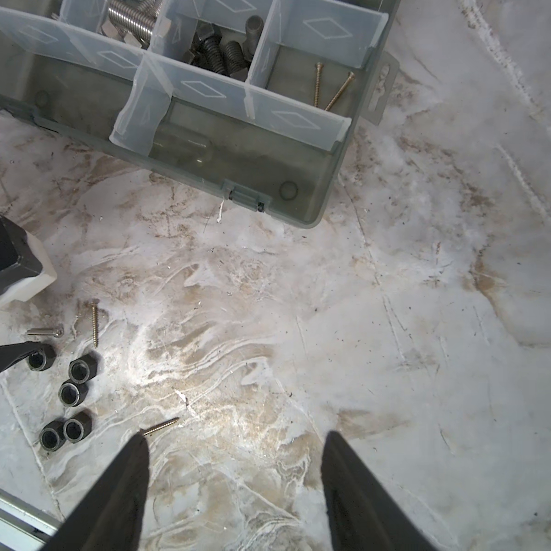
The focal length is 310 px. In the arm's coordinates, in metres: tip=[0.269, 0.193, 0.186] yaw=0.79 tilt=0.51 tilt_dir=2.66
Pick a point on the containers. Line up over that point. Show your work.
Containers: at (231, 157)
Spot straight below the gripper: (265, 341)
Gap right in the picture ≈ -0.028 m
Gap up in the picture ≈ 0.146 m
Picture right, in the arm's axes = (cos(yaw), sin(yaw)) = (cos(0.79), sin(0.79)) = (0.704, 0.710)
Picture up, in the arm's axes = (-sin(yaw), cos(yaw)) = (-0.710, 0.704)
Move = gap right × picture right + gap up × picture up = -0.028 × (0.704, 0.710) + 0.146 × (-0.710, 0.704) = (-0.123, 0.083) m
Target = tip + move = (0.269, 0.193) + (-0.123, 0.083) = (0.146, 0.276) m
Length of the move = √((-0.123)² + 0.083²) = 0.148 m
Already lined up (within 0.02 m)? 0.148 ≥ 0.02, so no
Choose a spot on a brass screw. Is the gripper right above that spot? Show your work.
Brass screw: at (159, 426)
Spot straight below the gripper: (265, 341)
Gap right in the picture ≈ -0.094 m
Gap up in the picture ≈ -0.072 m
Picture right, in the arm's axes = (cos(yaw), sin(yaw)) = (cos(0.79), sin(0.79)) = (0.704, 0.710)
Picture up, in the arm's axes = (-sin(yaw), cos(yaw)) = (-0.710, 0.704)
Move = gap right × picture right + gap up × picture up = -0.094 × (0.704, 0.710) + (-0.072) × (-0.710, 0.704) = (-0.015, -0.117) m
Target = tip + move = (0.269, 0.193) + (-0.015, -0.117) = (0.254, 0.076) m
Length of the move = √((-0.015)² + (-0.117)²) = 0.118 m
Lined up (within 0.02 m)? 0.118 ≥ 0.02, so no
